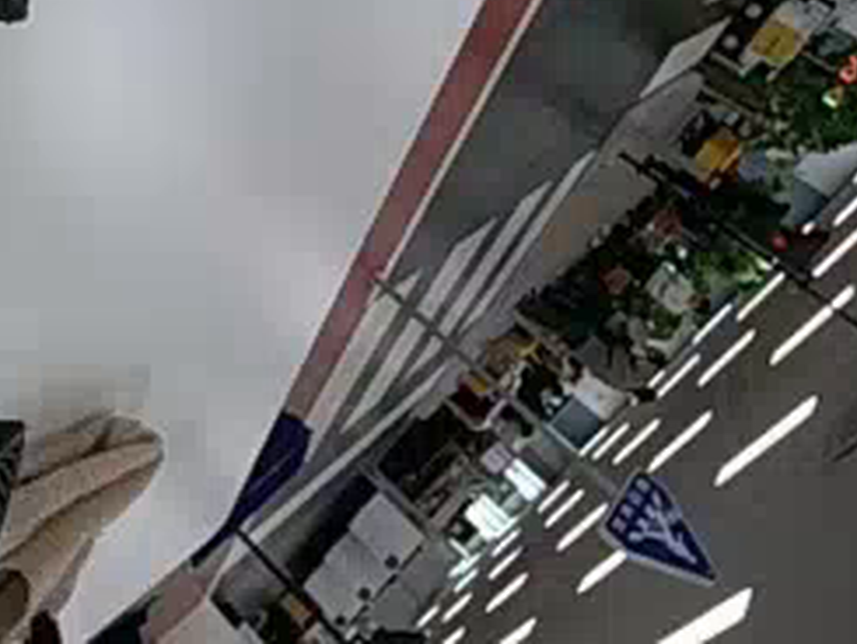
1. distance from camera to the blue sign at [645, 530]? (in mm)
Approximately 3209 mm.
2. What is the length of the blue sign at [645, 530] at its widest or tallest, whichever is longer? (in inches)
It measures roughly 17.6 in.
